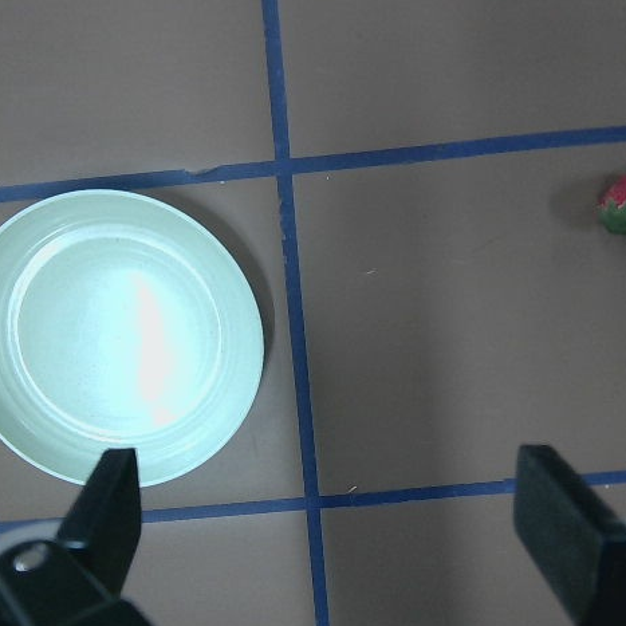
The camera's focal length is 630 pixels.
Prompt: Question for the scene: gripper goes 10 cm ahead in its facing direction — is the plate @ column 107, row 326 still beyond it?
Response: Yes.

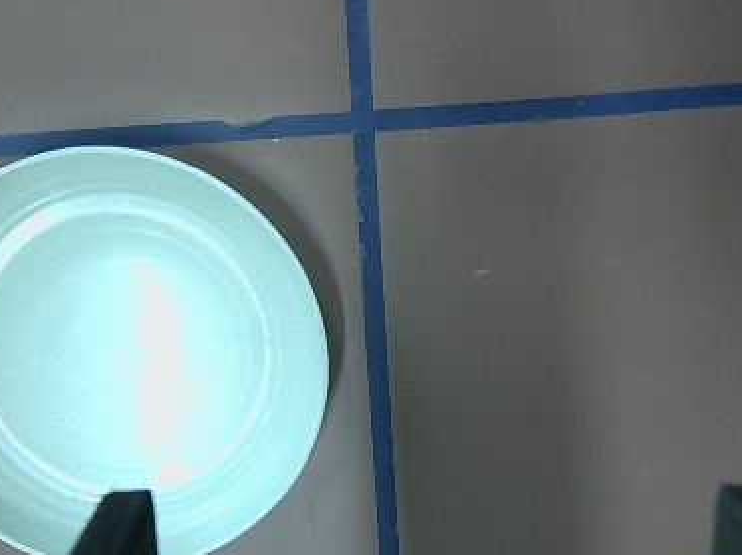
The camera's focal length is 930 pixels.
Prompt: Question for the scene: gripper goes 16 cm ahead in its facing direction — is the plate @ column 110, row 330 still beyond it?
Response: Yes.

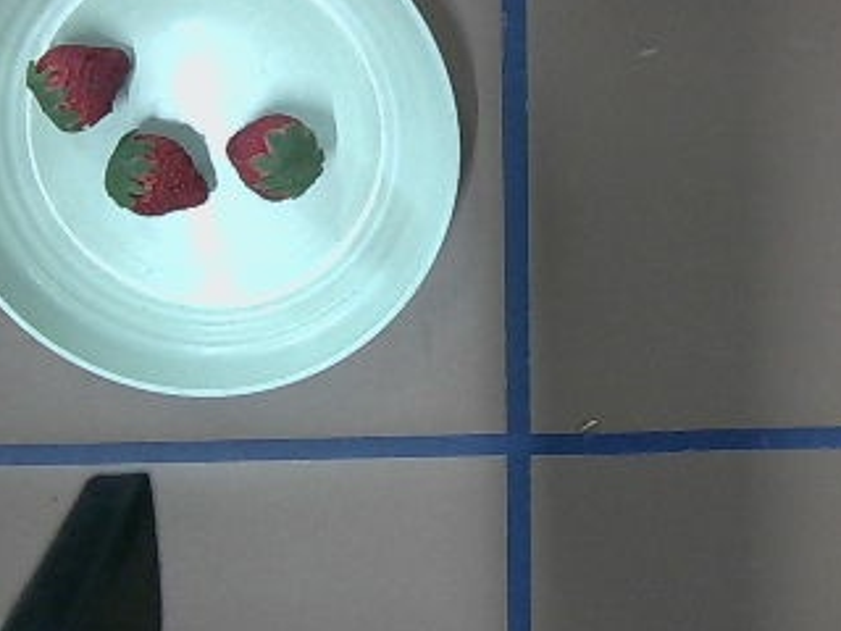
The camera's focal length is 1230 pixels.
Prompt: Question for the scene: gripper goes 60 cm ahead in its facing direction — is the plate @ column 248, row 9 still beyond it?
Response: No.

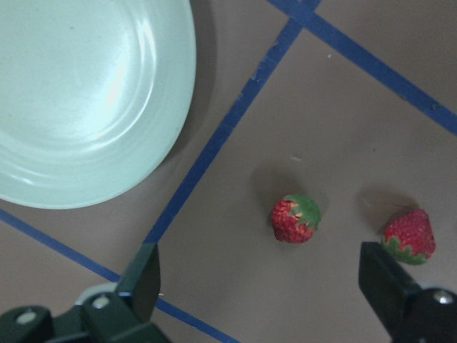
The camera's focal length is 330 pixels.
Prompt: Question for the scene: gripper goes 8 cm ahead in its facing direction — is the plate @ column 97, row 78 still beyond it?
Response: No.

